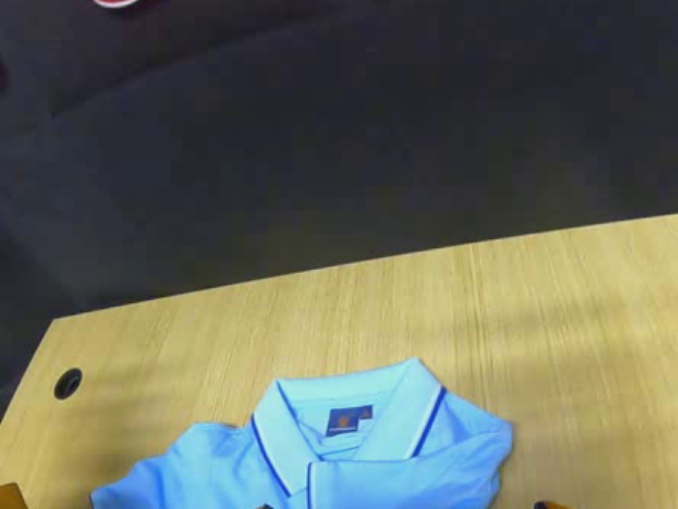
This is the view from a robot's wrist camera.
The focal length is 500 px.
When the spot at column 339, row 113 and the spot at column 12, row 447 are compared by distance to the camera, the closer is the spot at column 339, row 113.
The estimated depth of the spot at column 165, row 44 from the camera is 34.1 centimeters.
The nearer to the camera, of the spot at column 162, row 90 and the spot at column 67, row 165, is the spot at column 162, row 90.
Along the camera's viewing axis, the spot at column 562, row 131 is 38.1 centimeters out.
From the lens, the spot at column 433, row 223 is about 49.7 centimeters away.
Measured point to point, the spot at column 165, row 44 and the spot at column 162, row 90 are 5.0 centimeters apart.
The direct distance between the spot at column 339, row 113 and the spot at column 67, row 165 works out to 29.4 centimeters.
